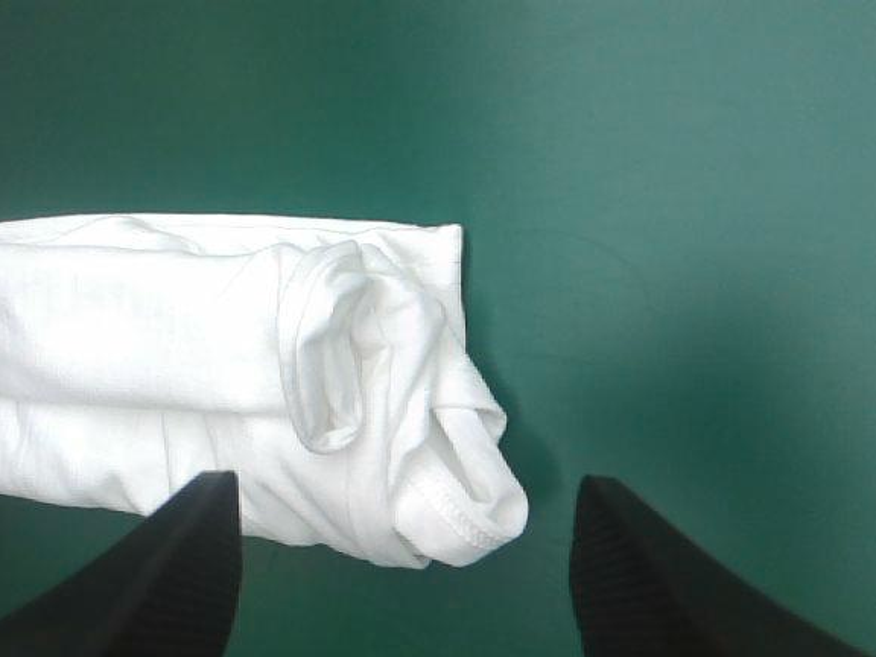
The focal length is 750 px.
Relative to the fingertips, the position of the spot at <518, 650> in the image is lower.
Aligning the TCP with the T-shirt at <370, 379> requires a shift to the left.
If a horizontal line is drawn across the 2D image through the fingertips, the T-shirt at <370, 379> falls above it.
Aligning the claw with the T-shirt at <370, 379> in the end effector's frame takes 11 mm left and 27 mm down.
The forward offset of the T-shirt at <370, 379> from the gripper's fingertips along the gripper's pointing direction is 117 mm.
